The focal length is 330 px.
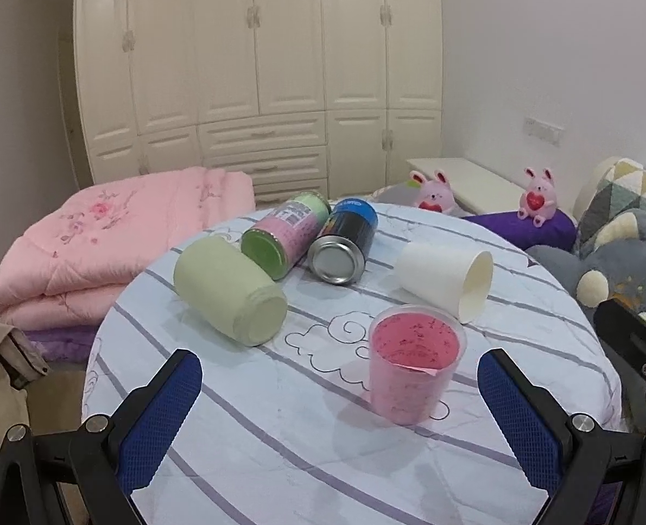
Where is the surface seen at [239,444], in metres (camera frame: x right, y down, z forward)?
(-0.061, 0.130, 0.209)

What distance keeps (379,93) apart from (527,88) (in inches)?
38.32

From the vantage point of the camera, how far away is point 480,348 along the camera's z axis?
274 mm

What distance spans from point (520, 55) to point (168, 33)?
1.910 metres

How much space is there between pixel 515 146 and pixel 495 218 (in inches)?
32.57

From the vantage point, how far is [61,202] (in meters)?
2.500

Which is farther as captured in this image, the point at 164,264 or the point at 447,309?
the point at 164,264

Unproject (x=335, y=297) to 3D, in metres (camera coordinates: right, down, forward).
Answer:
(0.013, 0.038, 0.358)

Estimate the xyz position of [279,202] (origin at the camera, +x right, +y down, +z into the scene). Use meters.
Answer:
(-0.286, -0.391, 2.148)

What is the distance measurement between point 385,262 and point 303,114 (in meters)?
1.745

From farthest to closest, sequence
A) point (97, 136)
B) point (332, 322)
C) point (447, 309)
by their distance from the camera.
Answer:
1. point (97, 136)
2. point (332, 322)
3. point (447, 309)

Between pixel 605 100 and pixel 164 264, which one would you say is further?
pixel 605 100

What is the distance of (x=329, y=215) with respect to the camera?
419 mm

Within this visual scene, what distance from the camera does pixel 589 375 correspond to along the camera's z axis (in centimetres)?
22.0

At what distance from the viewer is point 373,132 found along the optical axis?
2019mm

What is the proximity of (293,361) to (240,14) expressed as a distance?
6.580 ft

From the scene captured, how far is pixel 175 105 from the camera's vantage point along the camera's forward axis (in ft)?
5.657

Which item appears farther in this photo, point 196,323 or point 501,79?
point 501,79

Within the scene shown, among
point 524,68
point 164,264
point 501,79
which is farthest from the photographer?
point 501,79

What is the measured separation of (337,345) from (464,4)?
6.814 ft

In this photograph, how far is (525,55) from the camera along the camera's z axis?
1.097 meters

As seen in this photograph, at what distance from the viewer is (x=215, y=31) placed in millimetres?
1536

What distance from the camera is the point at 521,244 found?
777 millimetres
